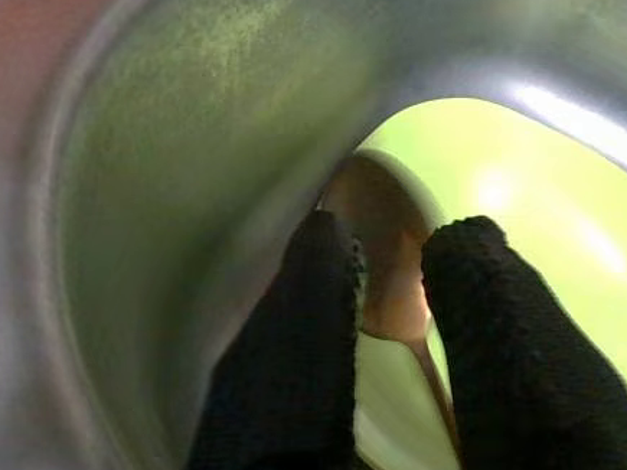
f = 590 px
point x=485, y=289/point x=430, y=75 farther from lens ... point x=430, y=75
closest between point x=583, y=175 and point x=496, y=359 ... point x=496, y=359
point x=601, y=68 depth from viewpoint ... 31.6 centimeters
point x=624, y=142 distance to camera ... 32.4 centimeters
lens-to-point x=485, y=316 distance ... 7.4 centimeters
